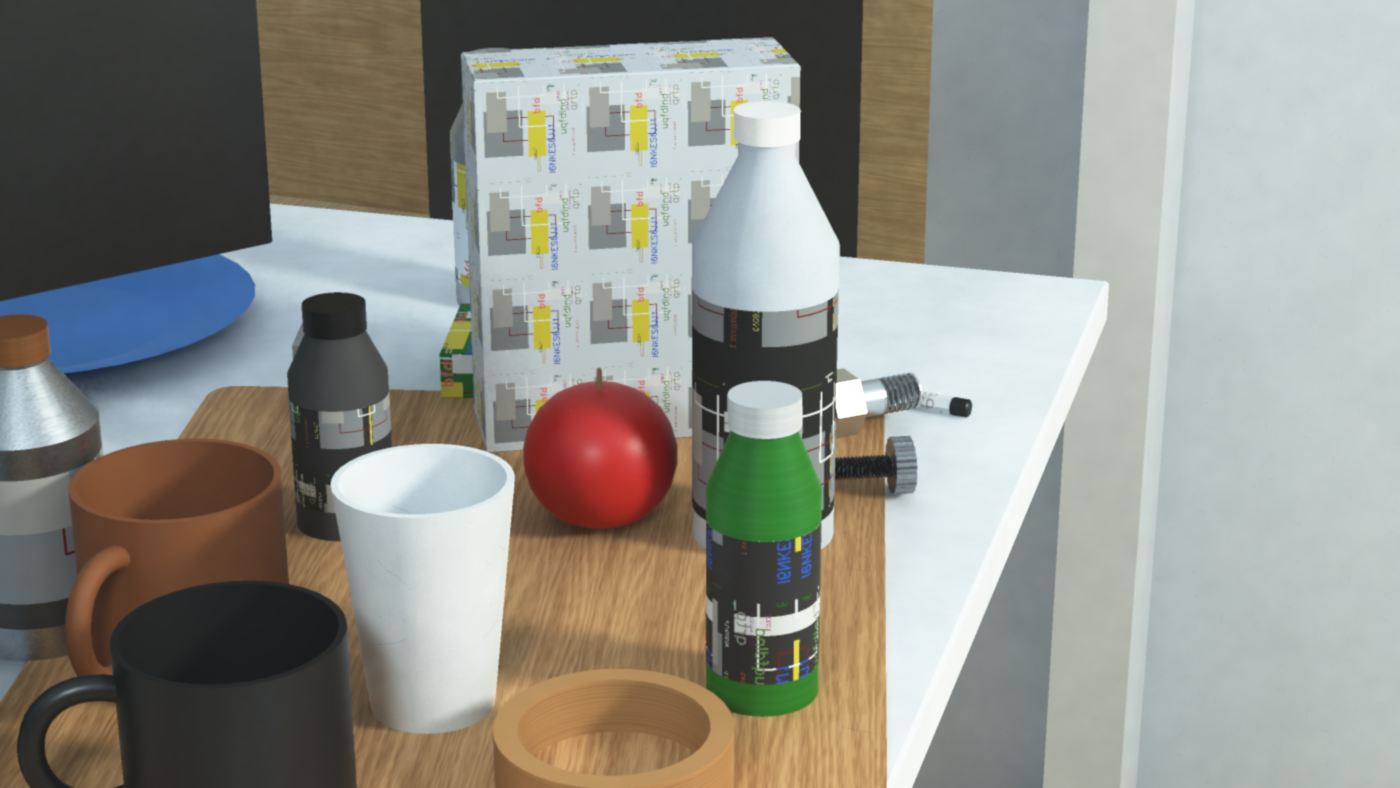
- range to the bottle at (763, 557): 99.8 cm
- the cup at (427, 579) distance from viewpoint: 97.8 cm
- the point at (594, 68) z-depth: 123.1 cm
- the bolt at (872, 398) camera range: 130.2 cm
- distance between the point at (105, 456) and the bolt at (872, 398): 42.2 cm
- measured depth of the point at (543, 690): 99.7 cm
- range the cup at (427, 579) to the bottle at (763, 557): 13.5 cm
